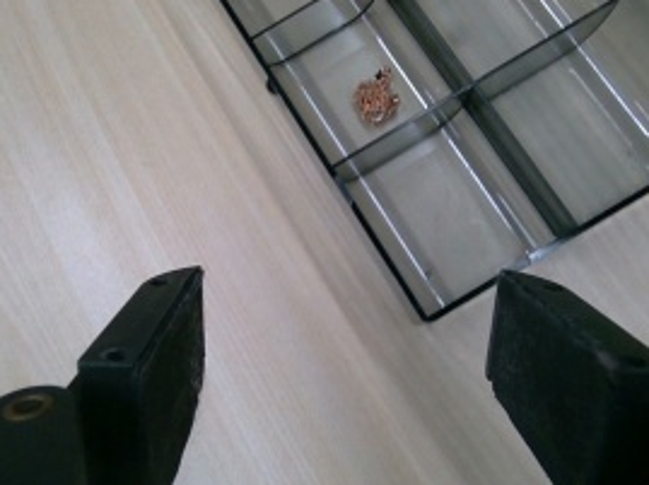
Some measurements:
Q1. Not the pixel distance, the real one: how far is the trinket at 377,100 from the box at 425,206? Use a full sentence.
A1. The straight-line distance between the trinket at 377,100 and the box at 425,206 is 1.9 inches.

